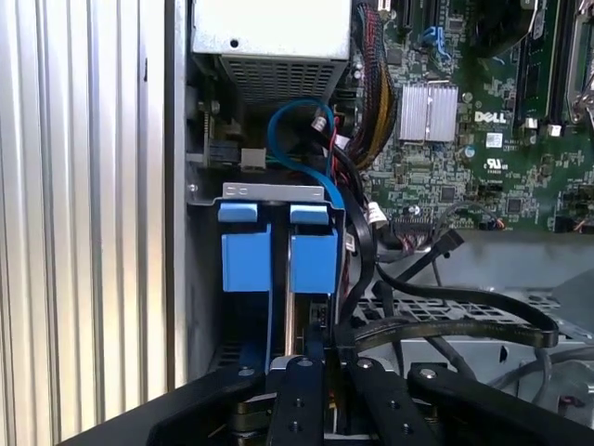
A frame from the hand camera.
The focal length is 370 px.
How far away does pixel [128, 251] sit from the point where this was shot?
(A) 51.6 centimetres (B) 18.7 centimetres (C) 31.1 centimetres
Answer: (C)
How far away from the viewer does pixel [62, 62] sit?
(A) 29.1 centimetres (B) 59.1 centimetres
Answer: (A)
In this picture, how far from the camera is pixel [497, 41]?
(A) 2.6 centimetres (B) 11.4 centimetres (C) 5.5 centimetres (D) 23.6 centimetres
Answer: (D)
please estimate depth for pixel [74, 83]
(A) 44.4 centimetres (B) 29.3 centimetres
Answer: (B)
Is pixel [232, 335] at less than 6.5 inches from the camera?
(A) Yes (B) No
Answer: (B)
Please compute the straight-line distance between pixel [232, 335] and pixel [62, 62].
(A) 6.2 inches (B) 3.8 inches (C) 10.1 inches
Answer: (C)
